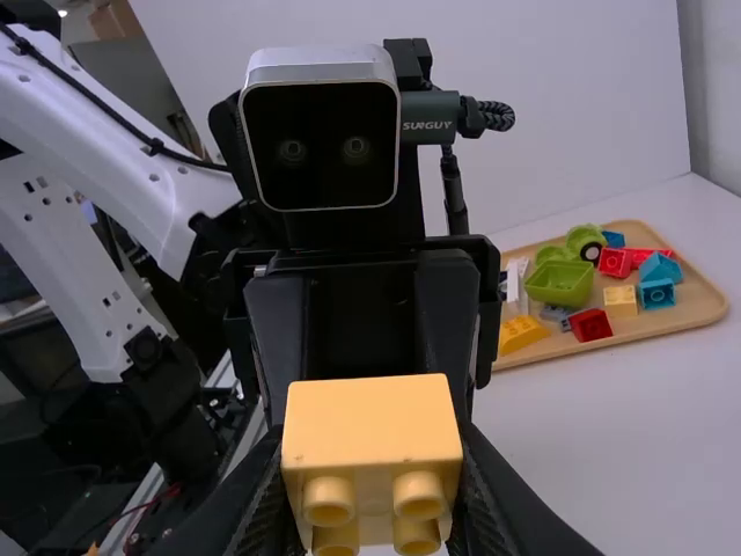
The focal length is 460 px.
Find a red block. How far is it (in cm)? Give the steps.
Position in the image: (591, 324)
Edges: (573, 331), (608, 320)
Size in the image = √((608 - 573)² + (331 - 320)²) = 37 px
Physical size ≈ 3.7 cm
Distance from the camera = focal length · physical size / size in the image = 460 · 3.7 / 37 = 46.0 cm
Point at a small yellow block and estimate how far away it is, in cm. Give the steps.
Position in the image: (523, 330)
Edges: (514, 318), (525, 345)
Size in the image = √((525 - 514)² + (345 - 318)²) = 29 px
Physical size ≈ 3.4 cm
Distance from the camera = focal length · physical size / size in the image = 460 · 3.4 / 29 = 53.9 cm
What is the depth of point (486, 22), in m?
0.665
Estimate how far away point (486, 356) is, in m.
0.182
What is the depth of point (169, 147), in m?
0.286
